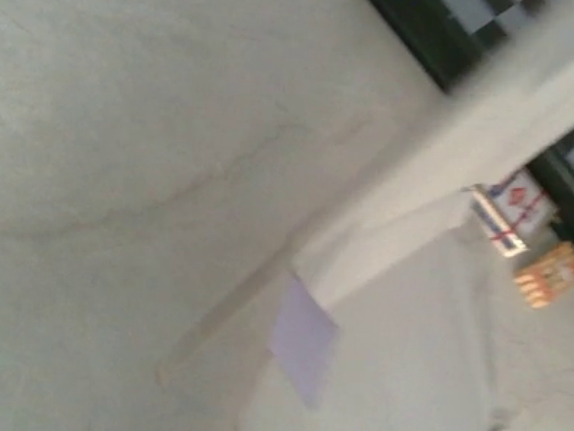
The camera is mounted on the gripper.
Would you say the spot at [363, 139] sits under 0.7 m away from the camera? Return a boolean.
true
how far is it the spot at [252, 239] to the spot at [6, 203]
0.125 m
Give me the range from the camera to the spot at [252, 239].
0.332 m
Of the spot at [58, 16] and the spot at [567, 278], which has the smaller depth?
the spot at [58, 16]
